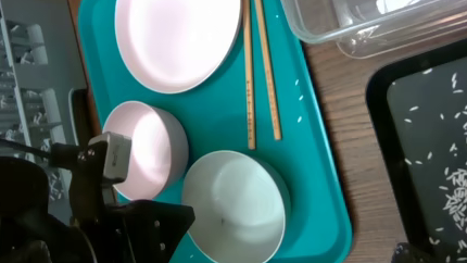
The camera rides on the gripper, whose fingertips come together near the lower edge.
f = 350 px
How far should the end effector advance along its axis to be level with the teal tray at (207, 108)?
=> 313 millimetres
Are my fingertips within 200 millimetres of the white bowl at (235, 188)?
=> no
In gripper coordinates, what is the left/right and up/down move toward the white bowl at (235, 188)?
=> right 17 millimetres, down 150 millimetres
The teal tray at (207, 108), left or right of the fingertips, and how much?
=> left 14 millimetres
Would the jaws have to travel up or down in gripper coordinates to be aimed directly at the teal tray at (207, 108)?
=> down
